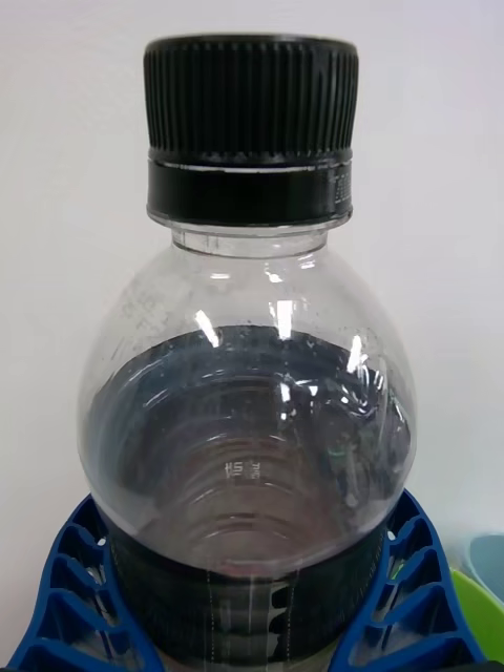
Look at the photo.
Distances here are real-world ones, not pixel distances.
Input: How far off is the point at (57, 506) from the point at (370, 3)? A rough figure will do.
Output: About 46 cm, straight-line.
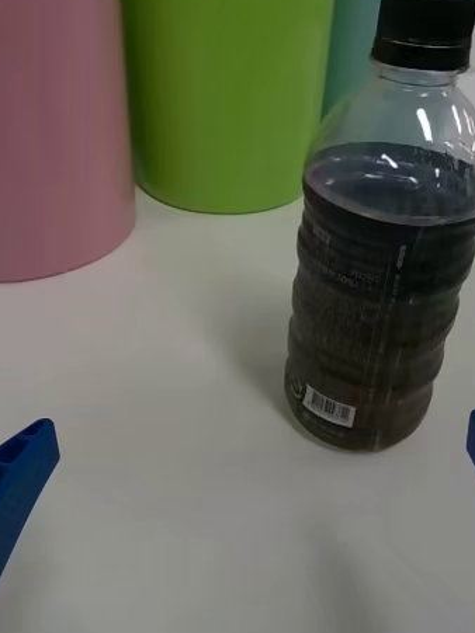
Input: How far off is the point at (267, 247) from the point at (330, 322)? A rough figure will do.
Output: About 18 cm, straight-line.
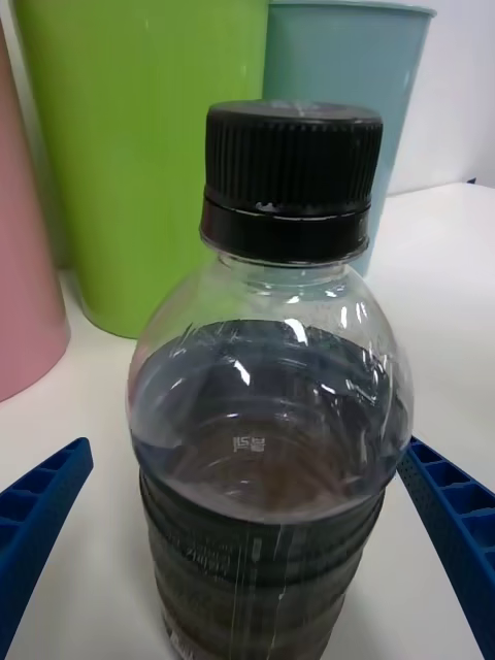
Input: How far off is the point at (46, 187) from the point at (123, 41)? A rough figure will do.
Output: About 18 cm, straight-line.
